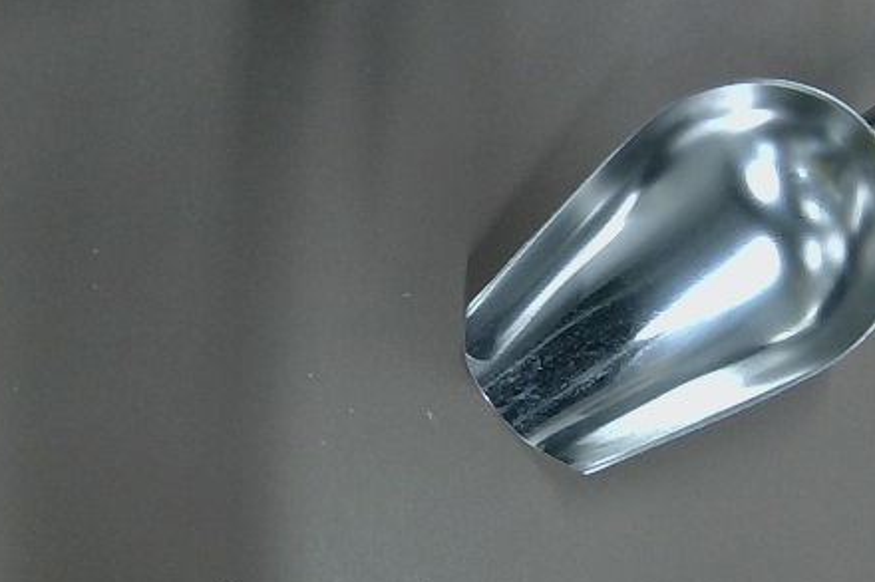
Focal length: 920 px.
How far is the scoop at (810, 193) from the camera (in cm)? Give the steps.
Real size ≈ 8.5 cm
Edge pixels: (757, 82), (874, 326)
Apparent size = sqrt((874 - 757)^2 + (326 - 82)^2) = 271 px
Depth = focal length * real size / apparent size = 920 * 8.5 / 271 = 28.9 cm
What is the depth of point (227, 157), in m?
0.310
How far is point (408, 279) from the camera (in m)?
0.318
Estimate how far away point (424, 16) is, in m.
0.311
